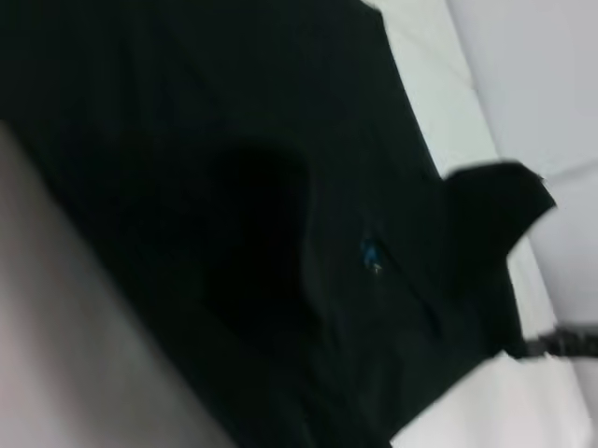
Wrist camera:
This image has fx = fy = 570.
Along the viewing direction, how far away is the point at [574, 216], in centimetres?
The depth is 87.1 centimetres.
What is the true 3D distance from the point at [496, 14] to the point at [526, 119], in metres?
About 0.188 metres, straight-line.
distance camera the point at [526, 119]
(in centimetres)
That's 91.5 centimetres.
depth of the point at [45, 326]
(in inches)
Around 7.5 inches.
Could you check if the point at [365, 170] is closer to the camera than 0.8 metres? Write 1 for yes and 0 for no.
1
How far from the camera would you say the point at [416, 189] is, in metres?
Estimated at 0.527 metres.
